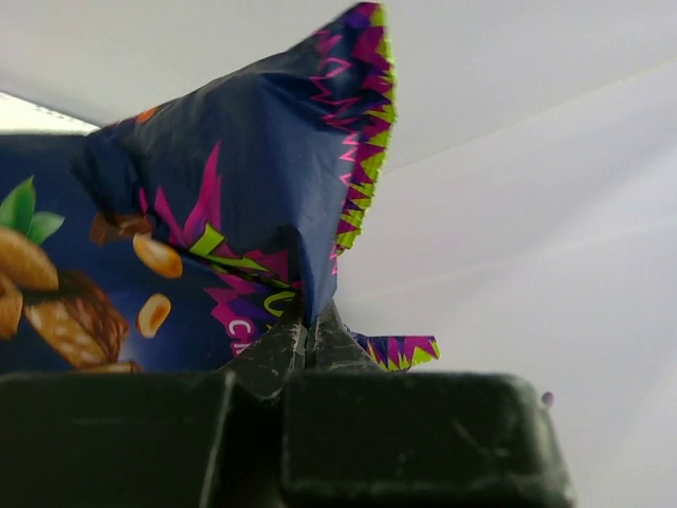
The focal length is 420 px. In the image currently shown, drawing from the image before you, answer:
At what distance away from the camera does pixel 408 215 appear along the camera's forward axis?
853mm

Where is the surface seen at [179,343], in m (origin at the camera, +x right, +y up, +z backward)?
(-0.053, -0.030, -0.146)

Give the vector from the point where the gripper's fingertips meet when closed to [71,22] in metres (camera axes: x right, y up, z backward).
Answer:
(-0.239, 0.238, -0.238)

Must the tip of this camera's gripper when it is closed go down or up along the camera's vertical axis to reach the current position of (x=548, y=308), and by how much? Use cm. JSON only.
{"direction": "down", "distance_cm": 7.1}

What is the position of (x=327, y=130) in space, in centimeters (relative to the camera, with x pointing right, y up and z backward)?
(-0.1, 3.8, -12.3)

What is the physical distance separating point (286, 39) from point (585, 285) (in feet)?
1.987

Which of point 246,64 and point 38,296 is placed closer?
point 38,296

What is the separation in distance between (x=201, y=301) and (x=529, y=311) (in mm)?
714

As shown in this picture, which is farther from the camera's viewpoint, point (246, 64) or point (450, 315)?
point (450, 315)

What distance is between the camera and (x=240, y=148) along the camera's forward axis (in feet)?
0.411

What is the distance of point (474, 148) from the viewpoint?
0.799m

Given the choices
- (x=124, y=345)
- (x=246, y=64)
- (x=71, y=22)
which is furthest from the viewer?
(x=246, y=64)

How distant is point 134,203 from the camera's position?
0.151 m

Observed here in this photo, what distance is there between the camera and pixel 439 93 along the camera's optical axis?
627mm

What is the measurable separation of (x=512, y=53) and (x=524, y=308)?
0.420 m

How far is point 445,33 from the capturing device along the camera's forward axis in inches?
19.70

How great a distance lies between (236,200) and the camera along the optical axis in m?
0.127

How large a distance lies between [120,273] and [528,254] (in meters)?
0.732

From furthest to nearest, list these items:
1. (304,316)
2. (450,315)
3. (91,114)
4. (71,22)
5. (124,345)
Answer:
(450,315)
(91,114)
(71,22)
(124,345)
(304,316)

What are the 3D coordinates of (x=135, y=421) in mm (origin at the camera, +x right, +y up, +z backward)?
(-15, -13, -32)

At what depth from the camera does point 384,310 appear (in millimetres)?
862

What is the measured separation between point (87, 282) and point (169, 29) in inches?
14.51

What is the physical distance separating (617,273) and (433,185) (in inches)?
13.86

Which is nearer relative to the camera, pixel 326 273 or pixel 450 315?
pixel 326 273

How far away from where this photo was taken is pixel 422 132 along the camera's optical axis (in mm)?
742

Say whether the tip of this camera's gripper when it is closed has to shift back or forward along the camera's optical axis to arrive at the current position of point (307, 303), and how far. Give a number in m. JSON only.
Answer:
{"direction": "back", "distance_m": 0.032}

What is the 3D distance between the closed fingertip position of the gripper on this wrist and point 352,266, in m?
0.757
